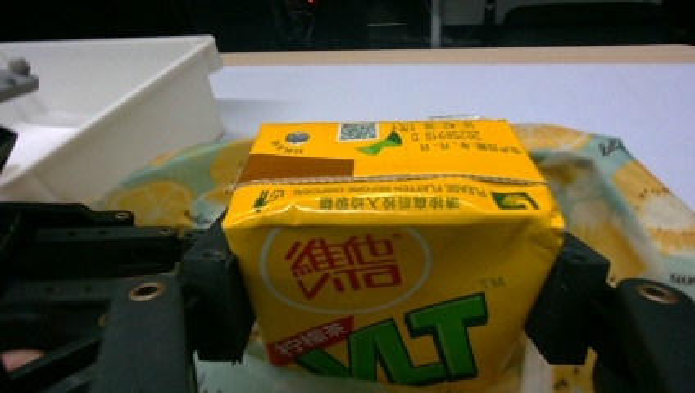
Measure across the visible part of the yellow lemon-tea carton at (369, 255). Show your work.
Real span ≈ 6.1 cm
Edge pixels: (238, 255), (554, 255)
Apparent span = 554 - 238 = 316 px
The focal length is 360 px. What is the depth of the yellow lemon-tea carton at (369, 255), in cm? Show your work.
Depth = focal length × real span / apparent span = 360 × 6.1 / 316 = 6.9 cm
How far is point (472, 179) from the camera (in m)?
0.070
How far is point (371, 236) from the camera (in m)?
0.066
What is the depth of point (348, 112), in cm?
32.9
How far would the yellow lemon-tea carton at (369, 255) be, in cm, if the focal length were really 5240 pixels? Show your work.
Depth = focal length × real span / apparent span = 5240 × 6.1 / 316 = 101.2 cm
